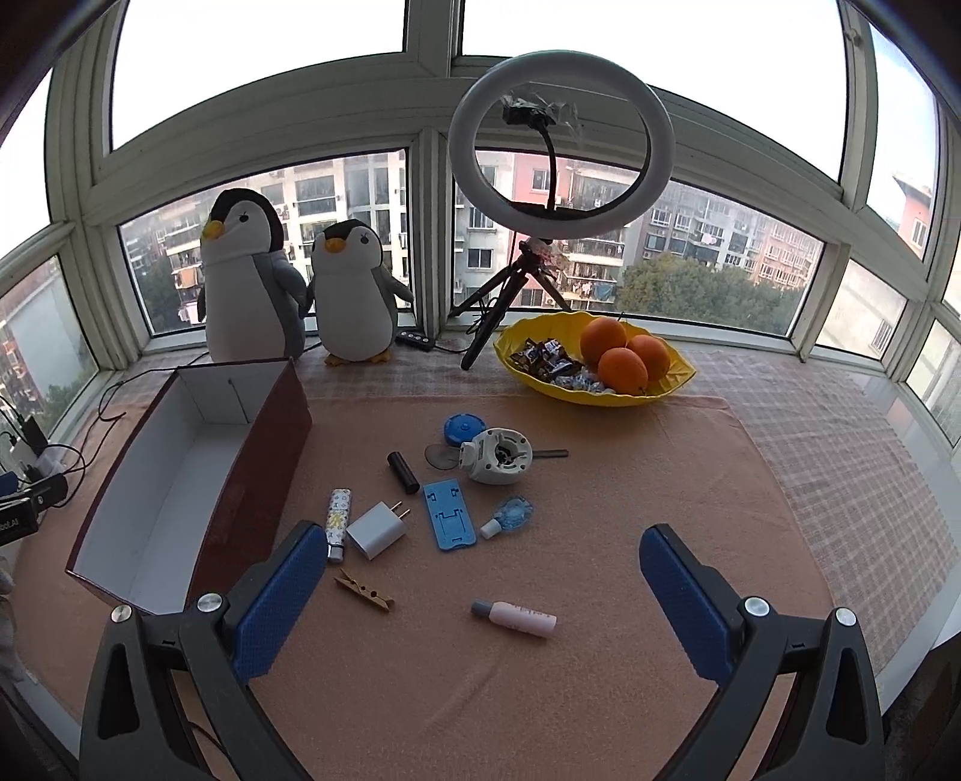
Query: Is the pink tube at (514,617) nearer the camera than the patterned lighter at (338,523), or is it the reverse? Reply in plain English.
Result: That would be the pink tube.
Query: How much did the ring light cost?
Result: The photo doesn't show what the ring light cost, so I can't tell.
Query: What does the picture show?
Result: A robot's two grippers reach over a cloth-covered table by windows, with small items, an open box, two plush penguins, a ring light and a yellow bowl of fruit and sweets.
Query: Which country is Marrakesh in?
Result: Morocco
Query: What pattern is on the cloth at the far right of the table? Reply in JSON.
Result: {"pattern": "checked"}
